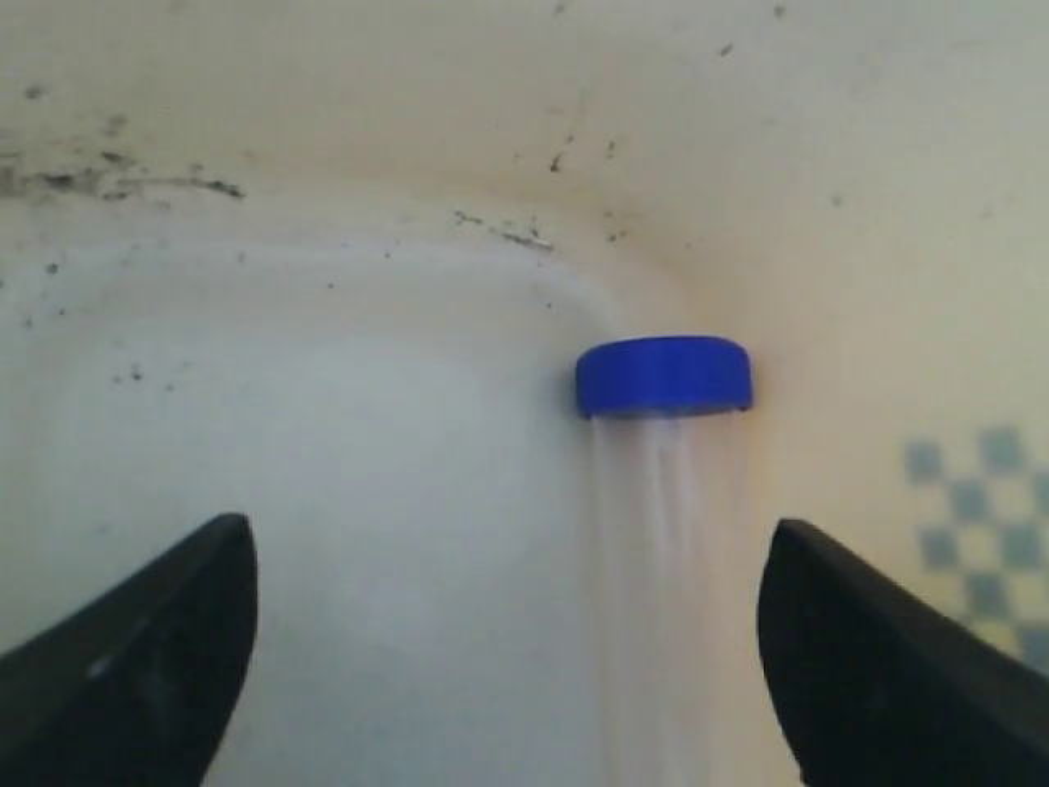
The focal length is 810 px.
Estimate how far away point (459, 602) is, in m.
0.150
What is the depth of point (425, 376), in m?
0.160
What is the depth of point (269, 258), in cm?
15.6
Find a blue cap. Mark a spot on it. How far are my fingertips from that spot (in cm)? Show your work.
Where the fingertips would meet: at (518, 572), depth ≈ 12.0 cm
Blue cap: at (653, 376), depth ≈ 15.0 cm
Ahead = object depth - fingertip depth = 15.0 - 12.0 = 3.0 cm
Right of the fingertips ≈ 2.5 cm
Down from the fingertips ≈ -2.8 cm
Straight-line distance = √(ahead² + right² + down²) = √(3.0² + 2.5² + (-2.8)²) = 4.8 cm
